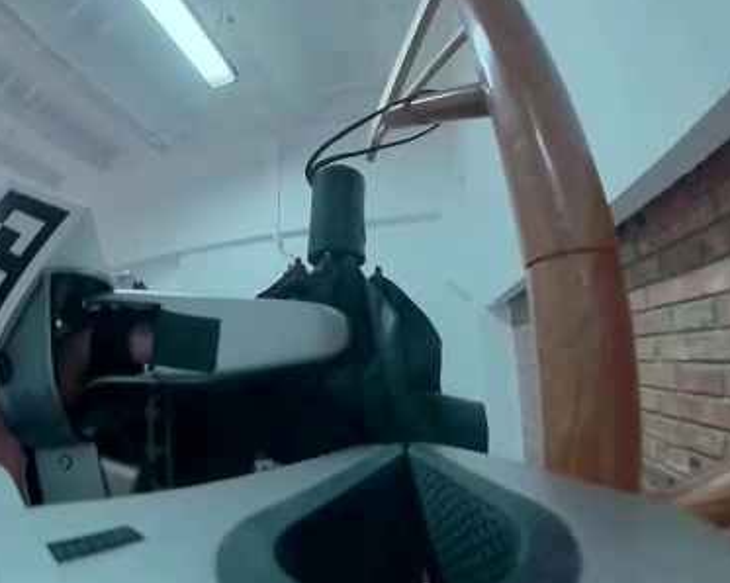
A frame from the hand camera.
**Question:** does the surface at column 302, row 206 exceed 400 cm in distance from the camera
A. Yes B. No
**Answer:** B.

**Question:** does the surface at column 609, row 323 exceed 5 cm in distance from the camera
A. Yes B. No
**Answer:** A.

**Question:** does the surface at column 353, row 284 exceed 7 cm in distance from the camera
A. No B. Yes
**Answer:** B.

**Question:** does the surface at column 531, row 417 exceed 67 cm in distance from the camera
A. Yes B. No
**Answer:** A.

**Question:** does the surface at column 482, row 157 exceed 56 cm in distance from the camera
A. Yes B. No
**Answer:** A.

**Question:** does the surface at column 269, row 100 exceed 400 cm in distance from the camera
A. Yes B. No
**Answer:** B.

